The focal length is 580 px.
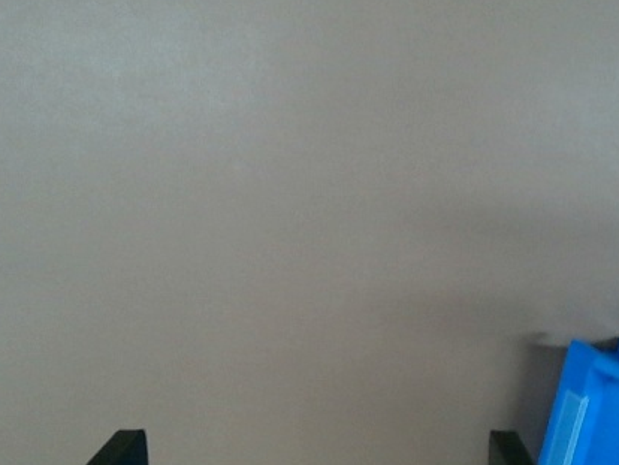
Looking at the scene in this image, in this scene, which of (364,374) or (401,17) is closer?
(401,17)

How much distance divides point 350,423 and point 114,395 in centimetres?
25.1

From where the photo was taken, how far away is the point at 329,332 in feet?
1.959

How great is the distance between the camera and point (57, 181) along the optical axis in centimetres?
58.7

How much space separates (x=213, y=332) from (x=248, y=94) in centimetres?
24.2

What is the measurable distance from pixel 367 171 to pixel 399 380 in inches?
8.70

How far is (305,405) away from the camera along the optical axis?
610mm

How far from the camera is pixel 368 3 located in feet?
1.805

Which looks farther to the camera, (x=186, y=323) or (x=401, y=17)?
(x=186, y=323)

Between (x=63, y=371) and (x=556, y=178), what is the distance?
544 millimetres

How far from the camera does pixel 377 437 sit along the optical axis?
0.611 m

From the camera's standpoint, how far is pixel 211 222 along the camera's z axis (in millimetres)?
587

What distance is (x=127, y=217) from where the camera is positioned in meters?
0.590

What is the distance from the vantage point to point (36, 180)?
0.588 metres

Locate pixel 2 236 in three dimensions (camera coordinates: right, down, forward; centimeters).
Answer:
(-30.4, 0.5, 59.9)

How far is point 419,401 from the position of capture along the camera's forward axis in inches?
23.71

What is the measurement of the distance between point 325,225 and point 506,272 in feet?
0.626

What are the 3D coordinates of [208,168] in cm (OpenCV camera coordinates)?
(-9.8, -6.3, 57.9)

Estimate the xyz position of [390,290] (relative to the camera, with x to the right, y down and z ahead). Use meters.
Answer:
(0.084, 0.060, 0.587)

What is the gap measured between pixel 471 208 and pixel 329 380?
0.757ft
